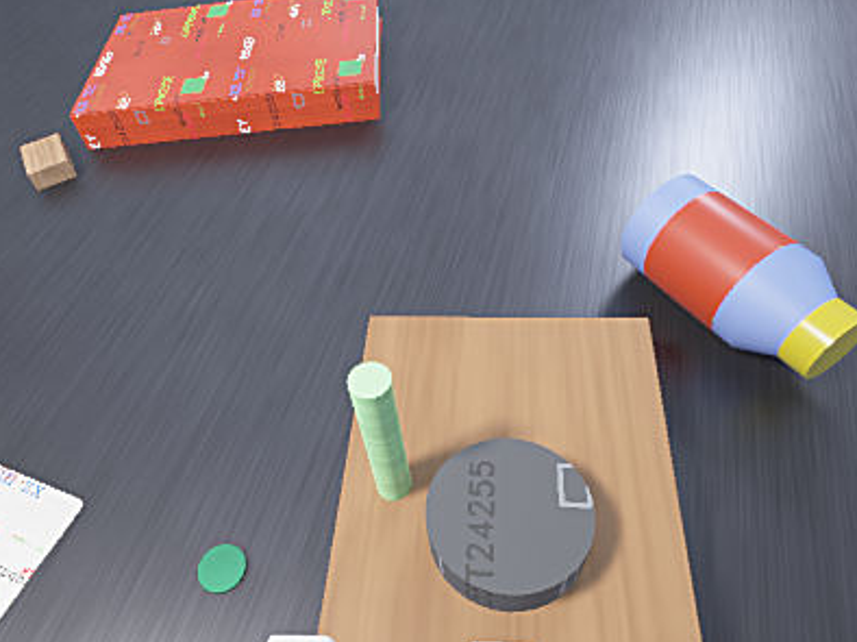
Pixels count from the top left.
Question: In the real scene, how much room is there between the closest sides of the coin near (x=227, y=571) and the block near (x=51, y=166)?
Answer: 28.7cm

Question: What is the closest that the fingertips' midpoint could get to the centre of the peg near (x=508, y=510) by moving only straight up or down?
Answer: 6.9cm

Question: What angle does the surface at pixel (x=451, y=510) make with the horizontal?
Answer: 0°

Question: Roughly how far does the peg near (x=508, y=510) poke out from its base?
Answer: 1.7cm

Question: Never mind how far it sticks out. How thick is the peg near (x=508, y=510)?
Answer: 5.2cm

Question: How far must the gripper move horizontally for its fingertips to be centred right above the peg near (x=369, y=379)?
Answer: 8.5cm

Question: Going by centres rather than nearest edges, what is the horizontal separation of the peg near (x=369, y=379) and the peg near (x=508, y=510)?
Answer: 4.2cm

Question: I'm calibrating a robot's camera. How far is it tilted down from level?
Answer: 49°

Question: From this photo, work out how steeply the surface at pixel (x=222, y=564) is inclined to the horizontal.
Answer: 0°

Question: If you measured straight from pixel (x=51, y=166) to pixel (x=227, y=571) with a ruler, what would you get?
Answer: 29.9cm

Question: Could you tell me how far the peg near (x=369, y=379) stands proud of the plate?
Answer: 6.4cm

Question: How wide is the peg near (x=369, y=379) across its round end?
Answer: 1.2cm

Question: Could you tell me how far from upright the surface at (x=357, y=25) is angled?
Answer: 90°

